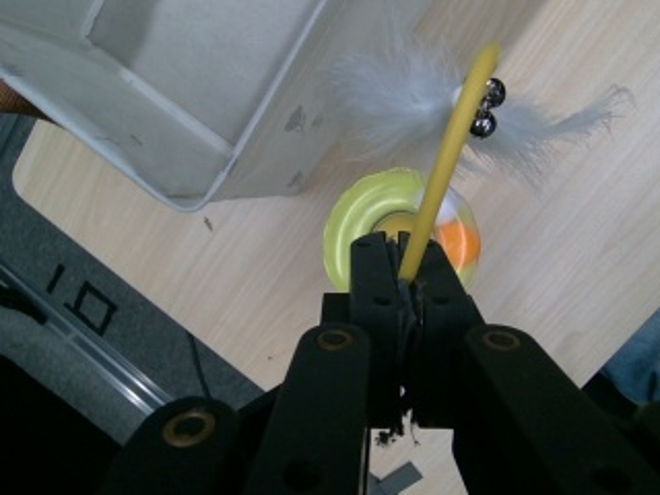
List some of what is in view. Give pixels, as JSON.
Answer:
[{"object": "thin yellow wand", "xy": [446, 155]}]

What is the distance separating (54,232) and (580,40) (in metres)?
1.321

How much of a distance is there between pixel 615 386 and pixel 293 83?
18.45 inches

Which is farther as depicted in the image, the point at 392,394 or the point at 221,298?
the point at 221,298

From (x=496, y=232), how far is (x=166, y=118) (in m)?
0.316

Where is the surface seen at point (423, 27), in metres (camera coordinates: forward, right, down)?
(0.386, 0.082, -0.192)

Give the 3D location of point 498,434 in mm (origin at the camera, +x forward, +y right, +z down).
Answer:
(60, 23, 26)

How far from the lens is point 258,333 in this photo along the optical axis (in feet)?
1.542

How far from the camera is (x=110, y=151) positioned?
257 millimetres

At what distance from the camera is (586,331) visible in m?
0.394

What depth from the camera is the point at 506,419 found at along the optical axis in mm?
57

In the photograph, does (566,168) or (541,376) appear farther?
(566,168)

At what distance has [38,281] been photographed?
129.7cm

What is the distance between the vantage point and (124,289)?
123.2 centimetres

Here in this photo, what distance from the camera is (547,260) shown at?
1.287 feet

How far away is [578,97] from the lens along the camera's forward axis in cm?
36.6

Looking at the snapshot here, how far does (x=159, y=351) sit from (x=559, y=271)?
1112mm

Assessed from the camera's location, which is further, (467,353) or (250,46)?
(250,46)
